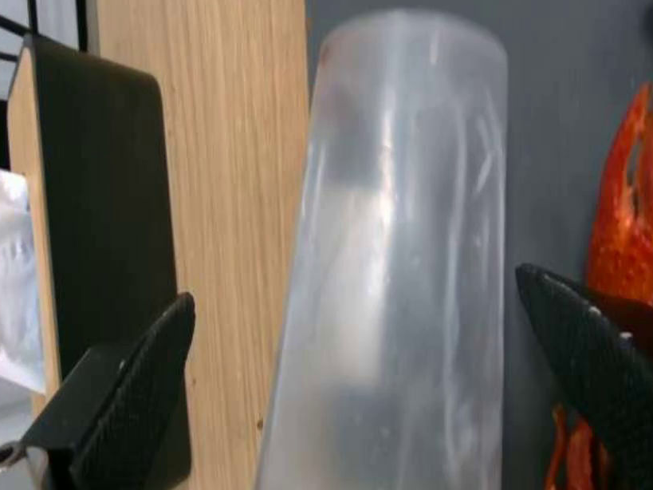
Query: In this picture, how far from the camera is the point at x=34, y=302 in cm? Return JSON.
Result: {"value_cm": 24.4}
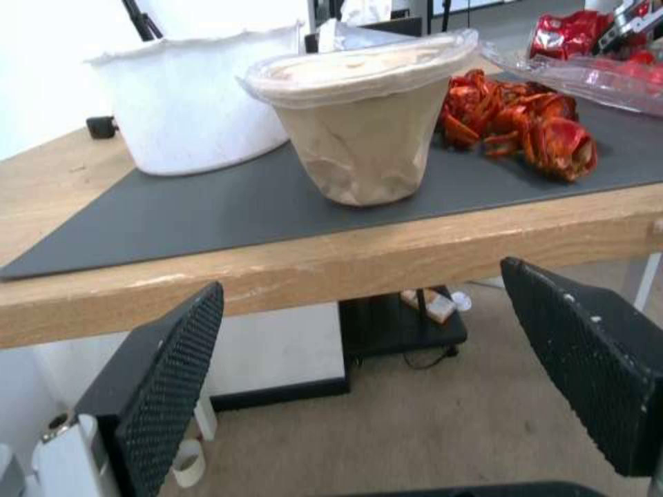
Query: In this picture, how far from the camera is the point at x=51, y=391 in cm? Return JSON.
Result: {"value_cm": 99.5}
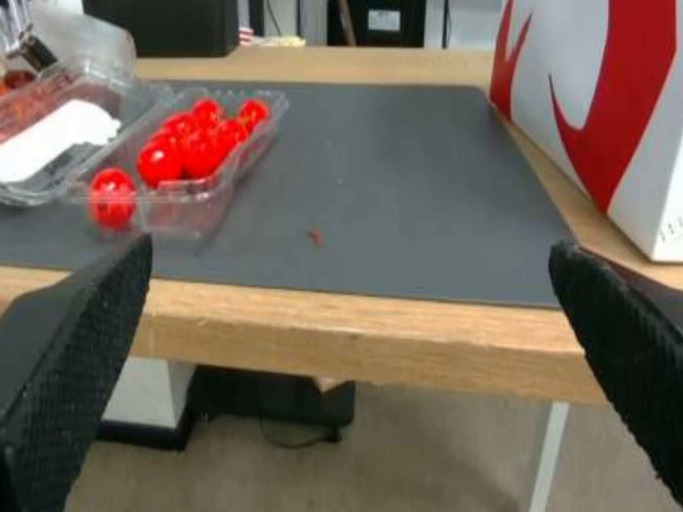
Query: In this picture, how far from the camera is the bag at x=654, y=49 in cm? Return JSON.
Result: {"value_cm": 26.1}
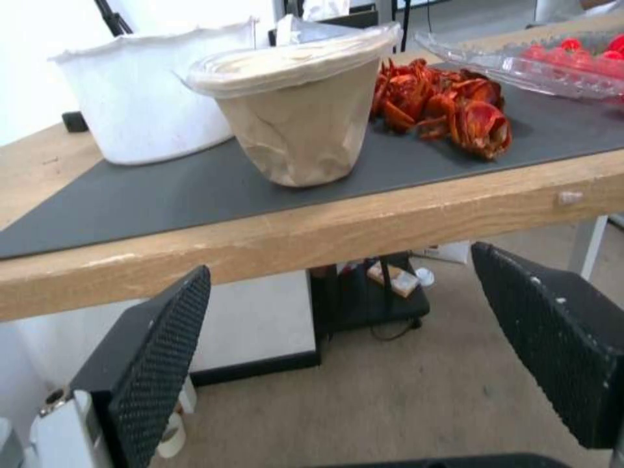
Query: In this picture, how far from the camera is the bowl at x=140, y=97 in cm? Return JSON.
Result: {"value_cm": 29.3}
